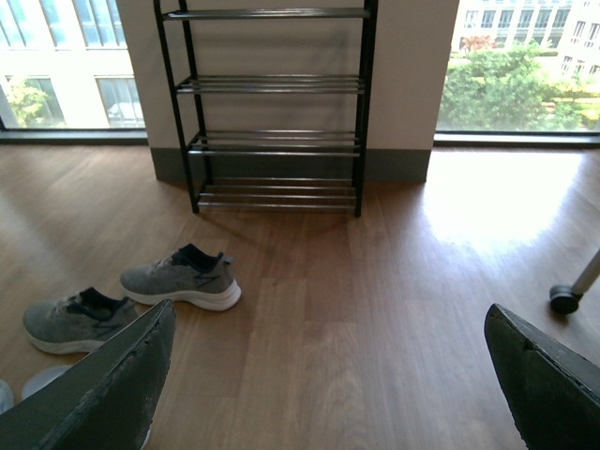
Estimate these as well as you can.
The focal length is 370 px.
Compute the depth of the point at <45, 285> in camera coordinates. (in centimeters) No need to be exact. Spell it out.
eighty-five centimetres
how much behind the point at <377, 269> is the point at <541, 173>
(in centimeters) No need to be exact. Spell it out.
forty-five centimetres
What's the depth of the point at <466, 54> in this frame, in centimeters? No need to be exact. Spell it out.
one hundred fifty centimetres
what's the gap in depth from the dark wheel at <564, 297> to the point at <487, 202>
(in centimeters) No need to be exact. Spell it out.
thirty-nine centimetres
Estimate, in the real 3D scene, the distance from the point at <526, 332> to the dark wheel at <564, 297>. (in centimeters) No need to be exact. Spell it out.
eighty-six centimetres
